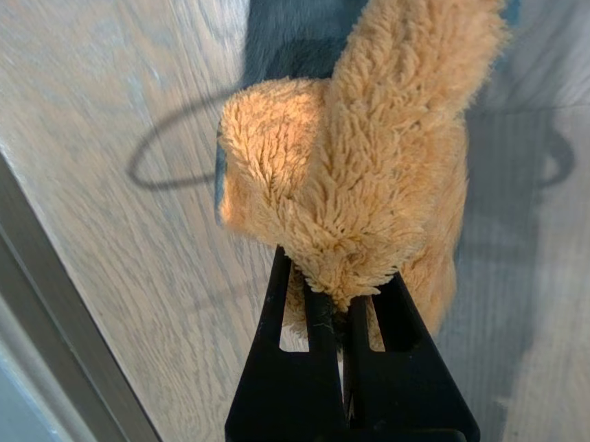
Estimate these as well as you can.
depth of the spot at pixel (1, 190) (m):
0.30
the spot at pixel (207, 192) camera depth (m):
0.29
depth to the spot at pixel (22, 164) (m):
0.30
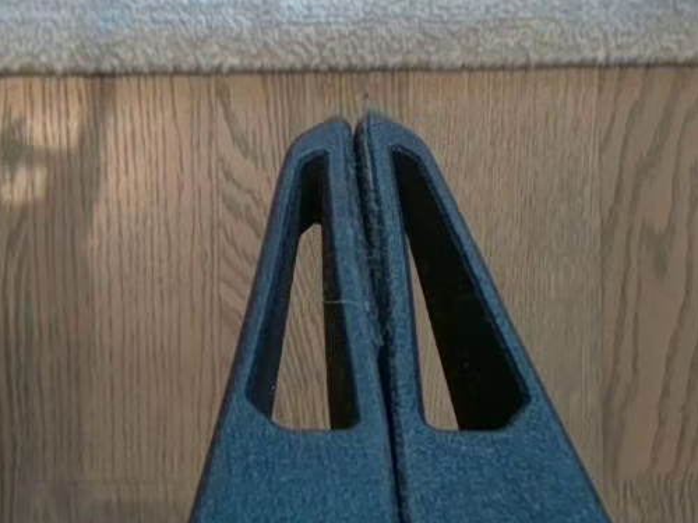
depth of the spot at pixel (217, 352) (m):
0.60
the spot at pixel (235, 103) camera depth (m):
0.58
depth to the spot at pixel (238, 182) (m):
0.59
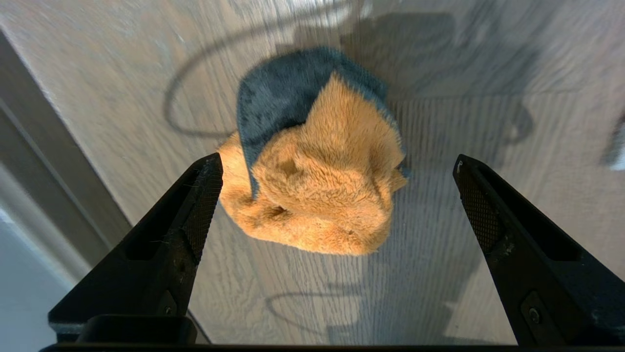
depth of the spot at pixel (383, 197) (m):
0.18
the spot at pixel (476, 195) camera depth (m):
0.11
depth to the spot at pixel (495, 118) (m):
0.20
